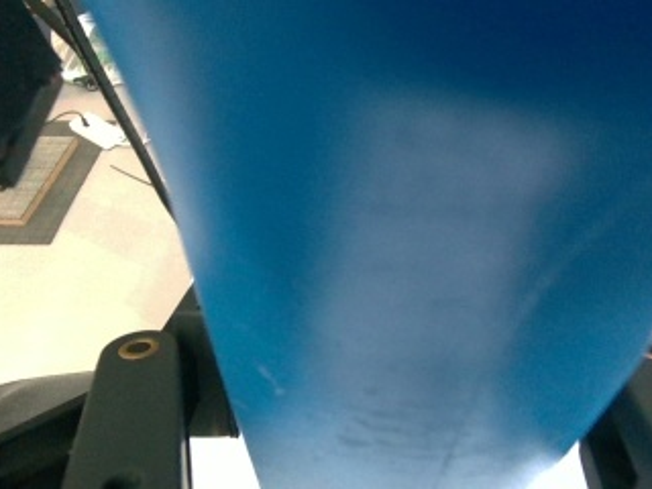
Measured from the camera, the spot at (392, 410) is 6.1 cm away.
The real-world distance between the spot at (608, 398) and the spot at (392, 410) is approximately 3.3 cm.
Of the spot at (151, 225) and the spot at (13, 312), the more distant from the viewpoint is the spot at (151, 225).
